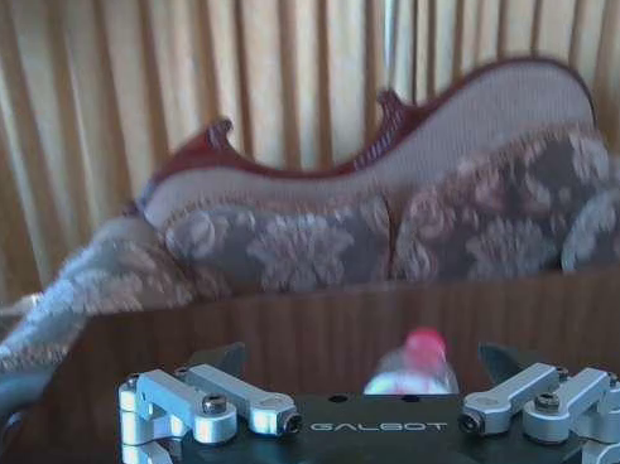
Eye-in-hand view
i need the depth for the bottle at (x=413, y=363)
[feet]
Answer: 1.1
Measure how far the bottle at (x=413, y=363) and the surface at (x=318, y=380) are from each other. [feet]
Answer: 0.3
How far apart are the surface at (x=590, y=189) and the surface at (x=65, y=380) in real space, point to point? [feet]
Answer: 5.1
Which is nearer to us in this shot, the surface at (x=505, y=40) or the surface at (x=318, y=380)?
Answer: surface at (x=318, y=380)
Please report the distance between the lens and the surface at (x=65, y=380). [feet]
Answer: 1.4
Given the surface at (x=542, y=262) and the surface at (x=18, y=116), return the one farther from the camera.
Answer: surface at (x=18, y=116)
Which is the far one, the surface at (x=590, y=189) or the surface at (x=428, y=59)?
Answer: surface at (x=428, y=59)
